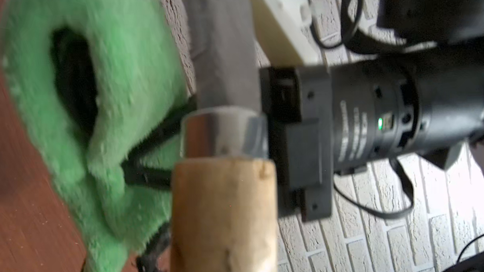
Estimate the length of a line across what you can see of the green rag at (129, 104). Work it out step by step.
Physical size ≈ 6.7 cm
Endpoints: (32, 142), (185, 83)
Size in pixels = √((185 − 32)² + (142 − 83)²) = 164 px
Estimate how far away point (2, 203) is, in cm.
19.0
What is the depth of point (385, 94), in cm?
13.6
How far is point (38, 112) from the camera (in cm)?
10.5
